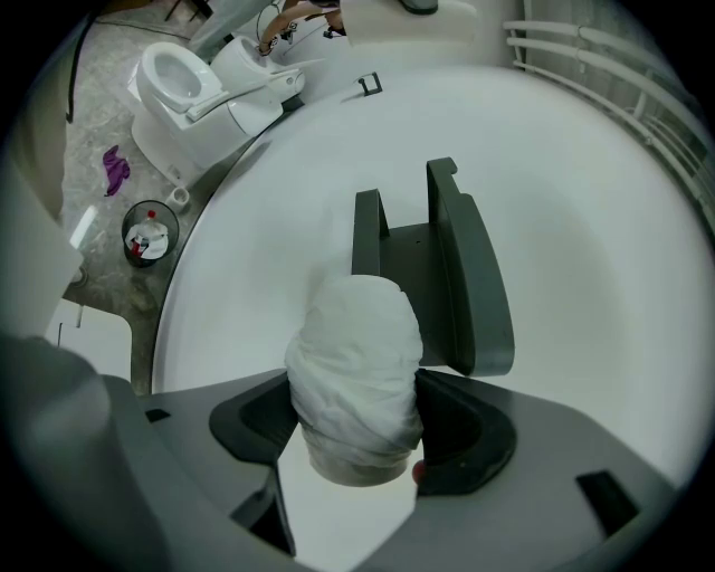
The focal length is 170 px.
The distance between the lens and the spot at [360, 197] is 6 in.
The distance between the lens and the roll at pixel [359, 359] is 3 in.
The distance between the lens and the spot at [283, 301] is 10 in.
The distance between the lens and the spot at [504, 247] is 6 in.
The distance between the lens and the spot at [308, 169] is 15 in.
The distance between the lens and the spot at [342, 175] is 13 in.
